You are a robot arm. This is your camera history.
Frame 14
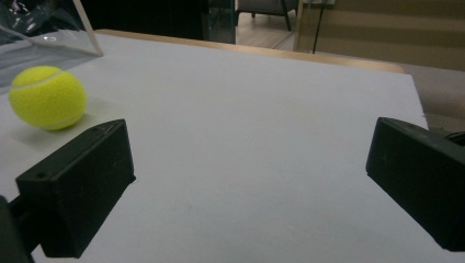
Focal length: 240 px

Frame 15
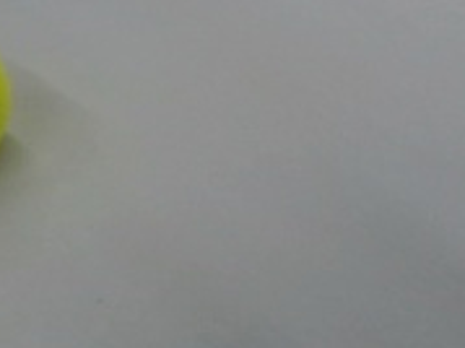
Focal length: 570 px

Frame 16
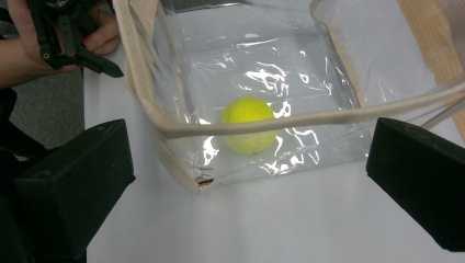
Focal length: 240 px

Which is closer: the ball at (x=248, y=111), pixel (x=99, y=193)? pixel (x=99, y=193)
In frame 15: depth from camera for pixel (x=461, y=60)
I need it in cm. about 29 centimeters
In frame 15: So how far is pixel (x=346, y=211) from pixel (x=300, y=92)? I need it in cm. about 7 centimeters
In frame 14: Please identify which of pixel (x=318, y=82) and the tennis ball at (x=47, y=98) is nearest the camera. the tennis ball at (x=47, y=98)
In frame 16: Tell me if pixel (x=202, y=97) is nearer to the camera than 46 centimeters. yes
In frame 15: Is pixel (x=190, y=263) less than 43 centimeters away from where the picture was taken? yes
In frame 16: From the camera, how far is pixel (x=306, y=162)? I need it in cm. about 31 centimeters
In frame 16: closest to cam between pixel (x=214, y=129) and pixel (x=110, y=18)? pixel (x=214, y=129)
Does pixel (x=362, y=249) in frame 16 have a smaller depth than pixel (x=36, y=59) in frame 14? yes
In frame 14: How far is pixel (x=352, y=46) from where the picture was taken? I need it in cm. about 140 centimeters
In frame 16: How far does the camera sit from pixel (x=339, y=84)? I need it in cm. about 33 centimeters
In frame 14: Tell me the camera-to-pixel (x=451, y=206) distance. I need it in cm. about 6 centimeters
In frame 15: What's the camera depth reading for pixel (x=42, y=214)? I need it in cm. about 22 centimeters
